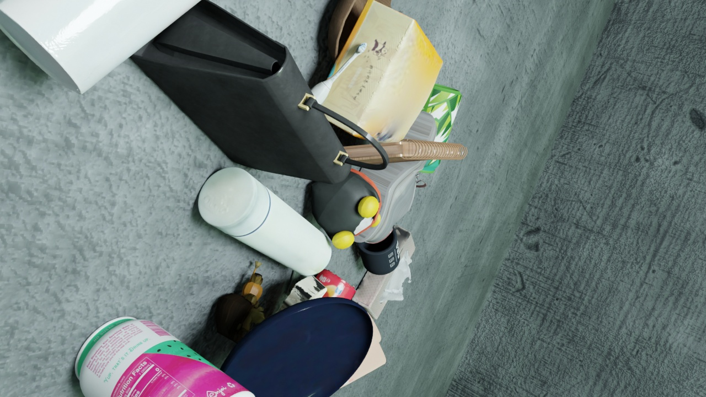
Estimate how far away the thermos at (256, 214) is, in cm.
60.8
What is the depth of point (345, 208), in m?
0.669
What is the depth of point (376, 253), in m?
0.887
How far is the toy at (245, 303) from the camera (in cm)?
62.6
